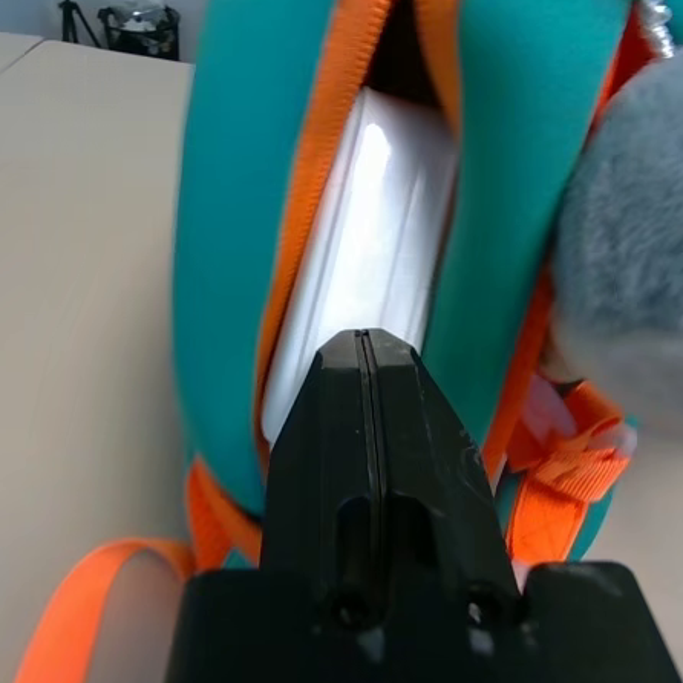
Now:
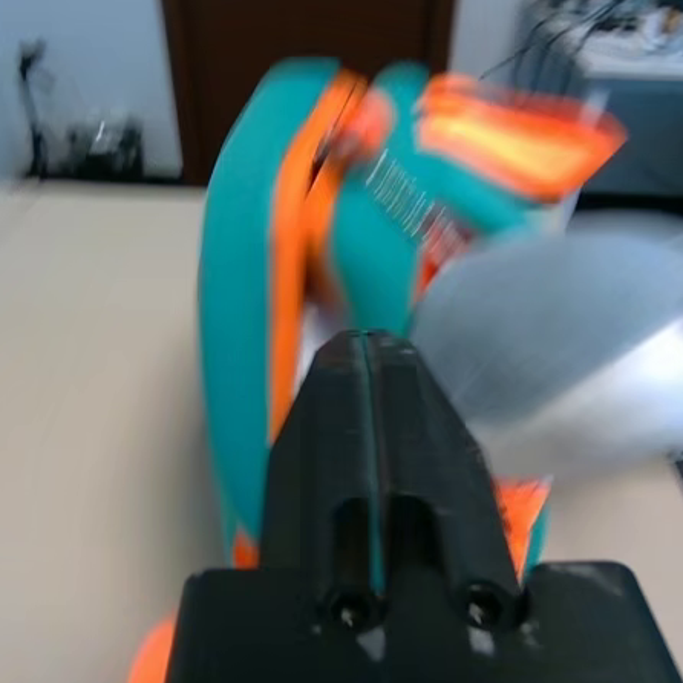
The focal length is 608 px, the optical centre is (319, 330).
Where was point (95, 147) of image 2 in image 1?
[130, 24]
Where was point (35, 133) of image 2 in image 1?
[68, 3]
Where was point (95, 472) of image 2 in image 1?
[66, 353]
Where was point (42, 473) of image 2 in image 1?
[2, 346]
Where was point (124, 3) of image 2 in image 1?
out of view
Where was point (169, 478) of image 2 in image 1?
[151, 372]
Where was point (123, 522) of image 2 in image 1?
[89, 416]
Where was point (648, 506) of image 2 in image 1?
out of view
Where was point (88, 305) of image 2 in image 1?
[86, 166]
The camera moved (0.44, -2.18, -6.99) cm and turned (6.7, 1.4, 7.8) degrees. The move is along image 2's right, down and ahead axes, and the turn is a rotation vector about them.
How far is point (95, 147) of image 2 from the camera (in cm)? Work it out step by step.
In image 1: (130, 24)
Lens distortion: small
With the camera's turn undone = (130, 24) rotated by (-6.7, -1.4, -7.8) degrees = (89, 134)
Shift in y = 134 - 147 = -13 px
Pixels from centre = 134 - 330 = -196 px
Depth = (focal length * move down - pixels from centre * move ahead) / shift = (608 * (-2.18) - (-196) * (-6.99)) / (-13) = (-1325.44 - 1370.04) / (-13) = -2695.48 / (-13) = 207.3 cm
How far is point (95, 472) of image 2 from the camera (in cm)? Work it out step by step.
In image 1: (66, 353)
Lens distortion: small
With the camera's turn undone = (66, 353) rotated by (-6.7, -1.4, -7.8) degrees = (55, 462)
Shift in x = 55 - 95 = -40 px
Pixels from centre = 55 - 319 = -264 px
Depth = (focal length * move right - pixels from centre * move ahead) / shift = (608 * 0.44 - (-264) * (-6.99)) / (-40) = (267.52 - 1845.36) / (-40) = -1577.84 / (-40) = 39.4 cm
